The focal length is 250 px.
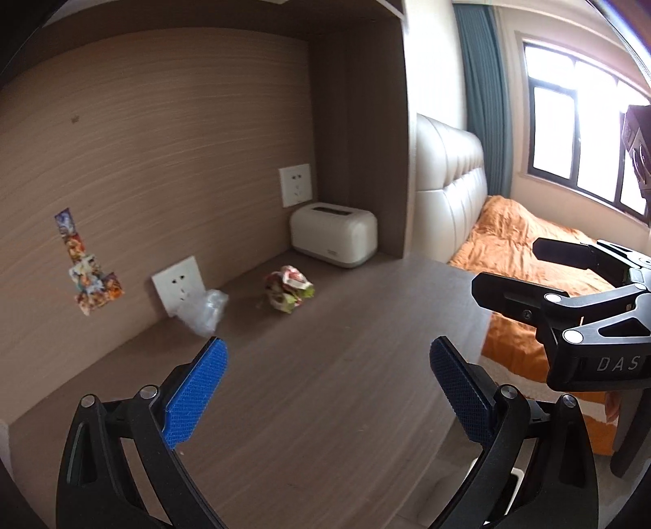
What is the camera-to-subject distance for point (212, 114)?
321 mm

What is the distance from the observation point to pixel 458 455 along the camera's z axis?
711mm

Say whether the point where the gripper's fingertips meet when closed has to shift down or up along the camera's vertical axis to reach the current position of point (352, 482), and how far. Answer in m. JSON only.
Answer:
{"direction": "down", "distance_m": 0.153}

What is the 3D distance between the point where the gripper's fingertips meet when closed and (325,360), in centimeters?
18.2

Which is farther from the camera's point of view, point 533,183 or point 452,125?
point 533,183

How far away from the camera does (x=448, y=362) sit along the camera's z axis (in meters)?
0.088

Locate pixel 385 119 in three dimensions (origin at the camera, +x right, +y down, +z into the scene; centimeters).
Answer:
(11.0, -28.0, 39.0)

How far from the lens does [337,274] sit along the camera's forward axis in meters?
0.468

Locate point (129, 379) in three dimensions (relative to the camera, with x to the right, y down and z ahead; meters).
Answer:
(-0.284, 0.154, 0.252)

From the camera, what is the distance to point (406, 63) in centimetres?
30.7

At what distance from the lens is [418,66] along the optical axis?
34.06 inches

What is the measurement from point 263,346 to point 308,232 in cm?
25.7

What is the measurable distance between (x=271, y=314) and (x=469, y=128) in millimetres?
2300

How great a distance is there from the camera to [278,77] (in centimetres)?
38.2

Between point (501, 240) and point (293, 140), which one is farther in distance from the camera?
point (501, 240)

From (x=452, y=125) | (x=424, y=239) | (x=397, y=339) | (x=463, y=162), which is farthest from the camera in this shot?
(x=452, y=125)

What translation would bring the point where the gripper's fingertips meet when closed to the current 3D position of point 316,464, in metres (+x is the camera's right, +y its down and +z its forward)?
(-0.009, 0.144, 0.053)

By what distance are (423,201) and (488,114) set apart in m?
1.819

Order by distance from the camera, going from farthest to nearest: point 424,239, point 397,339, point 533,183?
point 533,183 > point 424,239 > point 397,339

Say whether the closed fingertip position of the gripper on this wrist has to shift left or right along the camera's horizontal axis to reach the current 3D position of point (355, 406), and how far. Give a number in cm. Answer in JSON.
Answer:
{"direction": "right", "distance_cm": 3.1}

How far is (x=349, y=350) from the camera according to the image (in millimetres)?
310

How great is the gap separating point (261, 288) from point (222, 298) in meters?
0.095

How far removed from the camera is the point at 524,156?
1.551 metres

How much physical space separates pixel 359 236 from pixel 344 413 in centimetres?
30.9

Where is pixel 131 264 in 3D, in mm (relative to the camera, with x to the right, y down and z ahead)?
(-300, -12, 301)

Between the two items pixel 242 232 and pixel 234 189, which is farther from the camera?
pixel 242 232

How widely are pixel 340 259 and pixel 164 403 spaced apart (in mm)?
423
